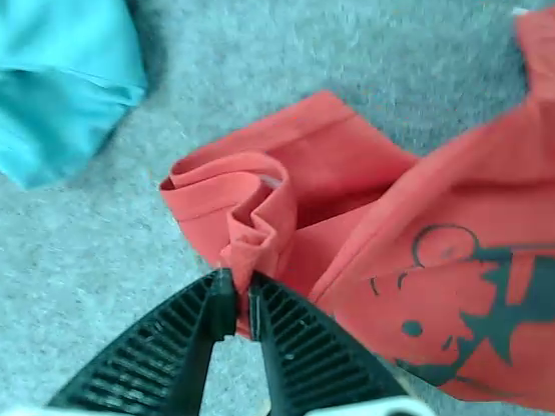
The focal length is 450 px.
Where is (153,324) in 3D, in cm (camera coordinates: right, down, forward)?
(-2.8, 2.7, 10.3)

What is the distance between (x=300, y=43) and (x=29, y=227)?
175 millimetres

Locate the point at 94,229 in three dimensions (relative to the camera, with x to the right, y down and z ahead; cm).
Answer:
(-10.0, 1.2, 24.6)

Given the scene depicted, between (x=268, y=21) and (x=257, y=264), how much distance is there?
133 millimetres

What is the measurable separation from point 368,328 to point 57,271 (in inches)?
6.74

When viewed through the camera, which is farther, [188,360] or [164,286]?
[164,286]

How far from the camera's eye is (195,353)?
10.2cm

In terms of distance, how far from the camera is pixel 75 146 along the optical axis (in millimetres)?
214

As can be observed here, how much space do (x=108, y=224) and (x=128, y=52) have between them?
0.09 meters

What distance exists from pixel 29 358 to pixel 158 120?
0.16 m

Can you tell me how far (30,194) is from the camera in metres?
0.24

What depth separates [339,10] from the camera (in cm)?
21.8

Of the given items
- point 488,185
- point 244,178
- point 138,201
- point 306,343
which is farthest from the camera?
point 138,201

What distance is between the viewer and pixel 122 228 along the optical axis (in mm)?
246

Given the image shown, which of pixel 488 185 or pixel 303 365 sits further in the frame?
pixel 488 185

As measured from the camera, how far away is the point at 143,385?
0.280 ft

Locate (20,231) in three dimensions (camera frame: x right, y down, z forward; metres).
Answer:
(-0.142, 0.013, 0.246)

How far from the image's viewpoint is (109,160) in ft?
0.78

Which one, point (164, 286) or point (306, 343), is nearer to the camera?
point (306, 343)

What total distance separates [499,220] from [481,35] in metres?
0.09

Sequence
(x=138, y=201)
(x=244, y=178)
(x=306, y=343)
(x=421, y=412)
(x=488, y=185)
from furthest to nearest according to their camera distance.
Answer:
(x=138, y=201) > (x=488, y=185) > (x=244, y=178) > (x=306, y=343) > (x=421, y=412)

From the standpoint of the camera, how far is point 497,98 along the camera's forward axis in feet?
0.75

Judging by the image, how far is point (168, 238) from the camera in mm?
247
